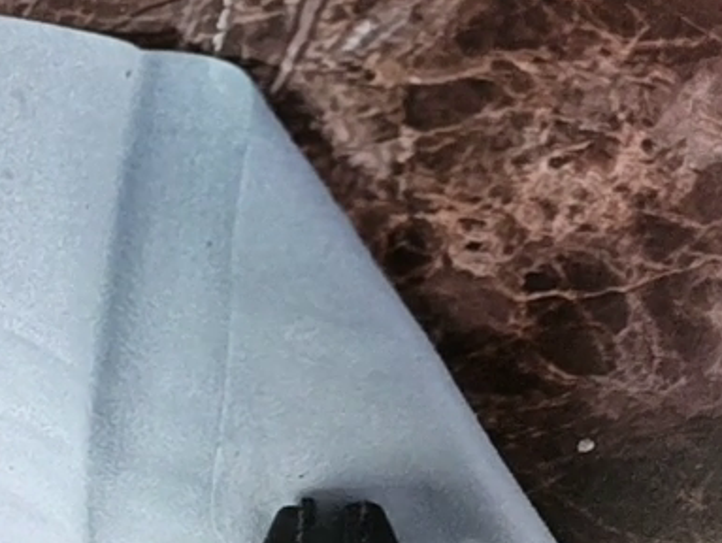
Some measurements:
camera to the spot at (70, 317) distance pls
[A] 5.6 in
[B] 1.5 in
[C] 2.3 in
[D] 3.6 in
D
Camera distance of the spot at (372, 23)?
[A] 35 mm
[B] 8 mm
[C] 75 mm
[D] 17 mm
C
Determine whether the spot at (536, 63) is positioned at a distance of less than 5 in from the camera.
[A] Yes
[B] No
A
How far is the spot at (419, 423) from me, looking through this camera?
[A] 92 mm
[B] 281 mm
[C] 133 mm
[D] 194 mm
A
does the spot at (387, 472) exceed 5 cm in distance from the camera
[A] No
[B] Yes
B
